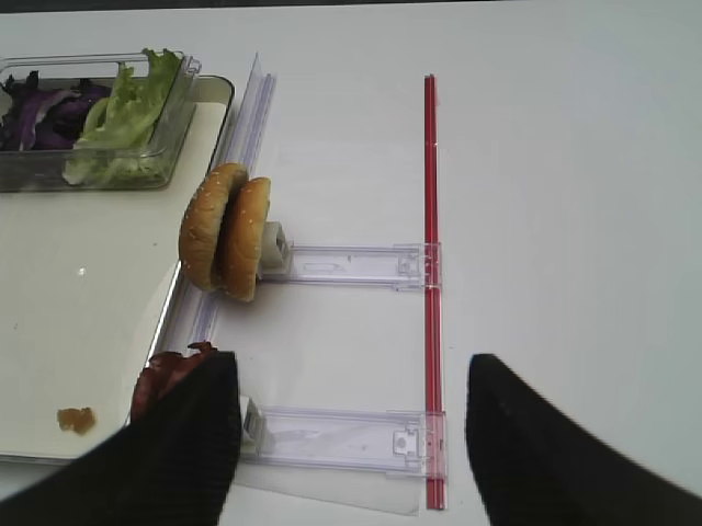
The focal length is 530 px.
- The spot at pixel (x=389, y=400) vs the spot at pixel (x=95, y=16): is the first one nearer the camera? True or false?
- true
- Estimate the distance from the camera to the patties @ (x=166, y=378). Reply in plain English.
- It's 11.8 inches away.
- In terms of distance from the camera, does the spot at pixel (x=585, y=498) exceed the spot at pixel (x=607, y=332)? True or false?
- false
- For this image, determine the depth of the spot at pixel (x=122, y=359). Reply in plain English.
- The depth is 14.4 inches.
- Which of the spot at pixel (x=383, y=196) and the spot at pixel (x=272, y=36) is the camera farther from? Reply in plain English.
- It would be the spot at pixel (x=272, y=36).
